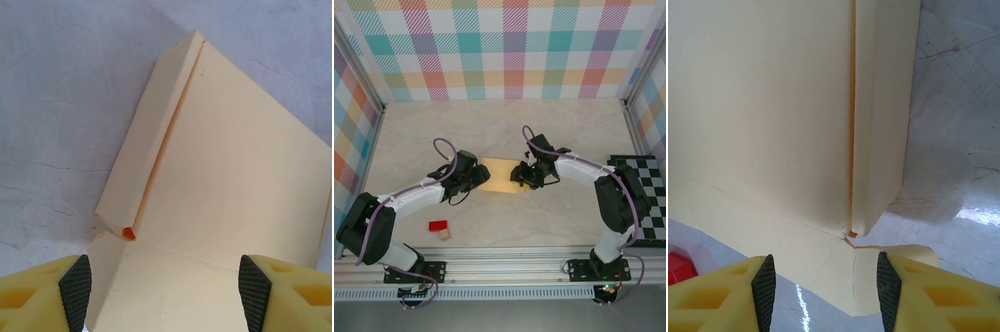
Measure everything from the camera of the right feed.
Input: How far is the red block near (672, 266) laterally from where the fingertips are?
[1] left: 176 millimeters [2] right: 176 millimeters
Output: 1
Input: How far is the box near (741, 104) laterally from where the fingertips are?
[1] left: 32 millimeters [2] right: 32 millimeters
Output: 1
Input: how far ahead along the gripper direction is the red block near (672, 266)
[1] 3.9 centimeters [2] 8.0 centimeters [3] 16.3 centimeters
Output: 3
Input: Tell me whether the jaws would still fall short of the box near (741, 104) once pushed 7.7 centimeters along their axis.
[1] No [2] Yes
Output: 1
